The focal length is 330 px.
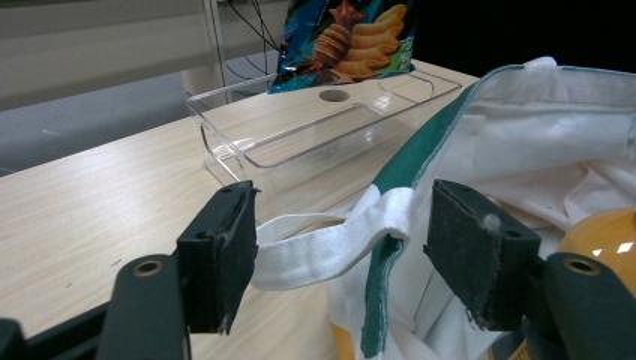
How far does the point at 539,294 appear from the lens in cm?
6.4

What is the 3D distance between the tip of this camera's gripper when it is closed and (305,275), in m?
0.035

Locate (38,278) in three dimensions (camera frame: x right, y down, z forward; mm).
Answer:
(-213, 75, 247)

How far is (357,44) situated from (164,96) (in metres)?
1.951

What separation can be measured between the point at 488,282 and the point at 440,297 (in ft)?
0.555

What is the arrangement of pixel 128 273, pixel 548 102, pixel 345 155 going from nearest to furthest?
1. pixel 128 273
2. pixel 548 102
3. pixel 345 155

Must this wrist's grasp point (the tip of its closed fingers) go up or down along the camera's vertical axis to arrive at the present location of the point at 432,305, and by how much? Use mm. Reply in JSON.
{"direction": "down", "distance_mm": 77}

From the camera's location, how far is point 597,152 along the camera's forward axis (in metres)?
0.251

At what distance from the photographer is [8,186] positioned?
0.331m

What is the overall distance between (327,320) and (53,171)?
0.338 m

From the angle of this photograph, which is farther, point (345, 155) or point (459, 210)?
point (345, 155)

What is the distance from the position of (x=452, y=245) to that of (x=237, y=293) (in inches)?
2.30

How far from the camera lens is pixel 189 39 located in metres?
1.432

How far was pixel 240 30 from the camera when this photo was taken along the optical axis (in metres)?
1.545

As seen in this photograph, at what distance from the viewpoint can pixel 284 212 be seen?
308mm

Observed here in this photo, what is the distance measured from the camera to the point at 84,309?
0.747 ft

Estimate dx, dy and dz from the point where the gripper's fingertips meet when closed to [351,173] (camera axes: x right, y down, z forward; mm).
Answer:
(27, -15, 242)

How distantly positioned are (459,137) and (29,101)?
1482 mm

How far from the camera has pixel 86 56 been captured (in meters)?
1.204

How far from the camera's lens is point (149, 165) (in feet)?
1.190

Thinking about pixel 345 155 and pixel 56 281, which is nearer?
pixel 56 281

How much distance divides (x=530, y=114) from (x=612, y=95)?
0.067 metres

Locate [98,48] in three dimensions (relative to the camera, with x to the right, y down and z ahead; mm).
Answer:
(-827, -496, 1216)

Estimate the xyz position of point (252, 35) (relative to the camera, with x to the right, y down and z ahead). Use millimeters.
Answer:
(-319, -711, 1591)

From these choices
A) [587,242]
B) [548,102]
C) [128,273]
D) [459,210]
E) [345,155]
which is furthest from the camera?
[345,155]

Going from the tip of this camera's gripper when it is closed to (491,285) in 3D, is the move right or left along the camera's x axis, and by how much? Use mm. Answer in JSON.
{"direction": "right", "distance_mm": 29}
